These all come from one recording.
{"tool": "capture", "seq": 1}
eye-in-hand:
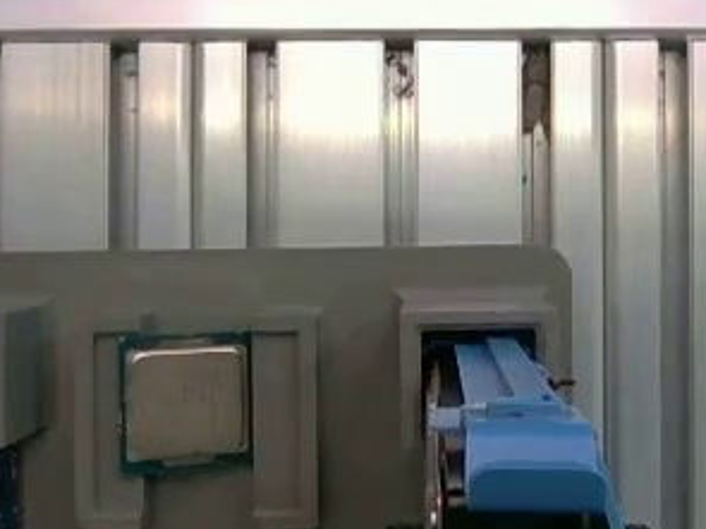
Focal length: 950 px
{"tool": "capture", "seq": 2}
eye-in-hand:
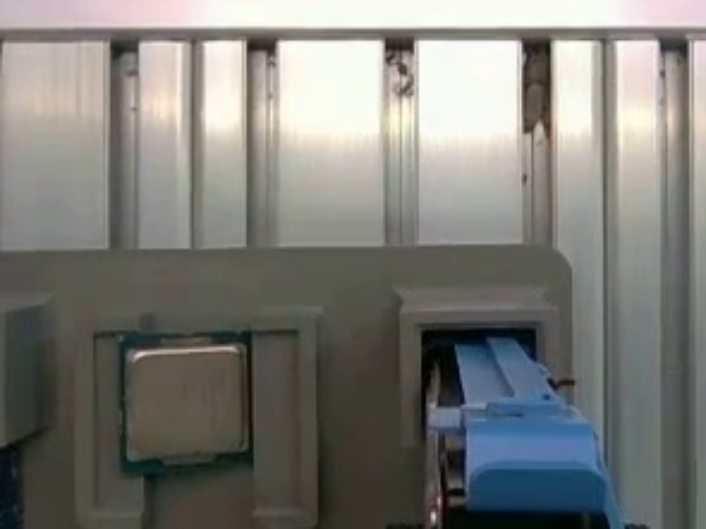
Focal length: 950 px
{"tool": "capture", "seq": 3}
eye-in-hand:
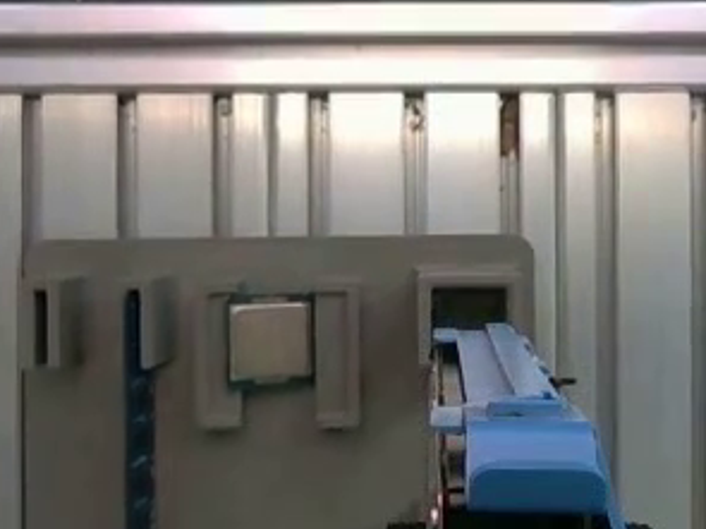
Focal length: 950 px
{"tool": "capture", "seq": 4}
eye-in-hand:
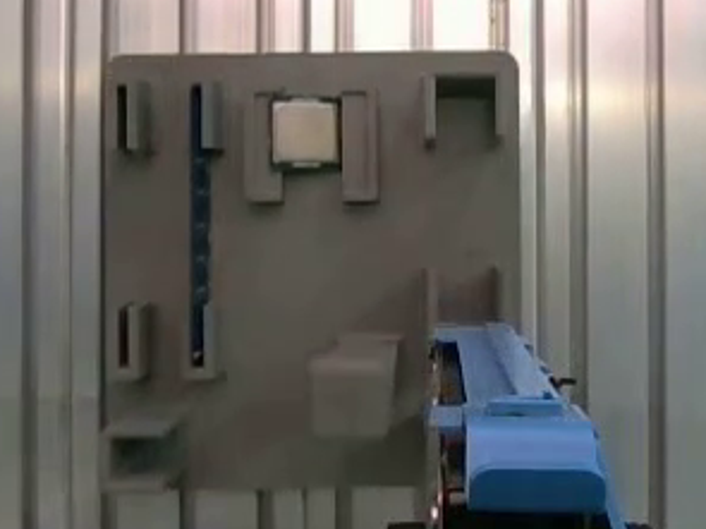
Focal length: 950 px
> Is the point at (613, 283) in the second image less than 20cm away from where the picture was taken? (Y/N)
N
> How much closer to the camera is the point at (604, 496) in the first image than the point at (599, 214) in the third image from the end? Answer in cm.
14.6cm
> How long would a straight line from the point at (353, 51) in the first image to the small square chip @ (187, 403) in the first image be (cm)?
10.9cm
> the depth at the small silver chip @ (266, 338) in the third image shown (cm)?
38.5cm
